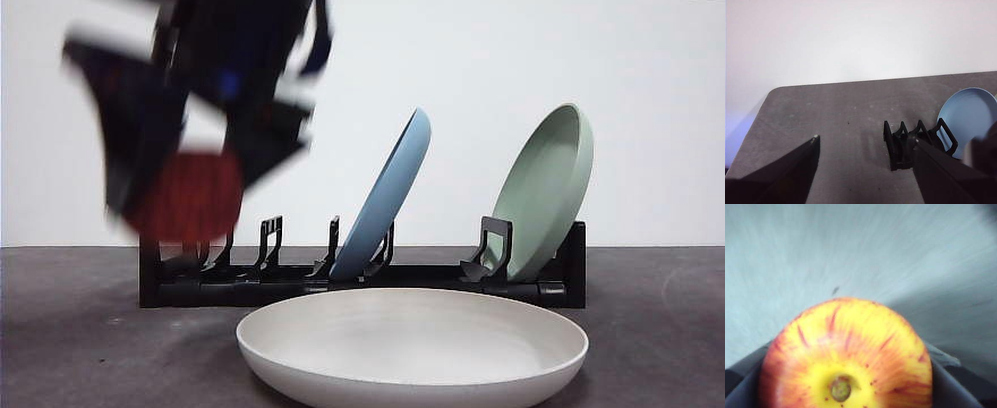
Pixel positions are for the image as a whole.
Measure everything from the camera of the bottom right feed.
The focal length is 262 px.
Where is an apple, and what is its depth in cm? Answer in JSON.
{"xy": [844, 368], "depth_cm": 8.5}
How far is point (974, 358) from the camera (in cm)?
21.0
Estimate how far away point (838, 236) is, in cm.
22.1
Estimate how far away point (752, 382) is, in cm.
9.1
